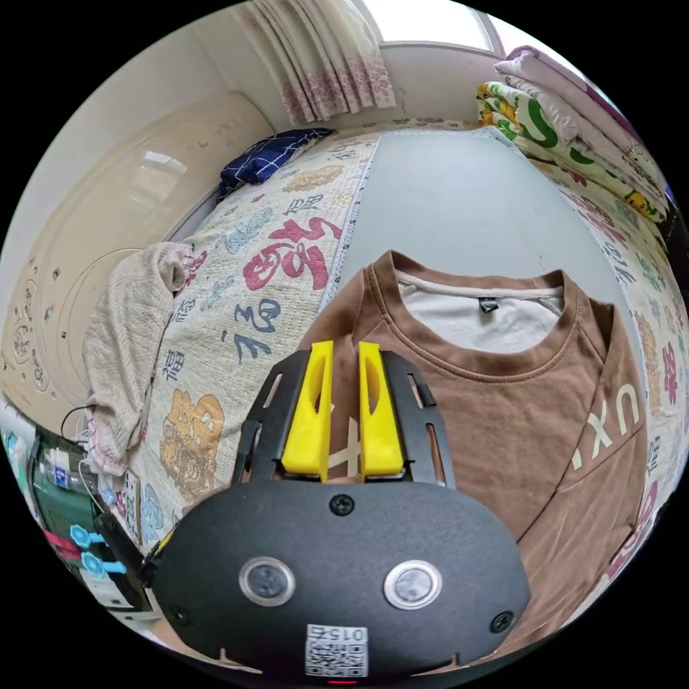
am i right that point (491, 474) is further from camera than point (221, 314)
Nope.
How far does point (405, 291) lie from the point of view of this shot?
Approximately 23.1 cm.
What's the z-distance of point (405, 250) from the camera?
Approximately 26.6 cm.
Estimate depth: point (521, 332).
Approximately 17.2 cm.
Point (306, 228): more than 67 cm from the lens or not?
Nope.
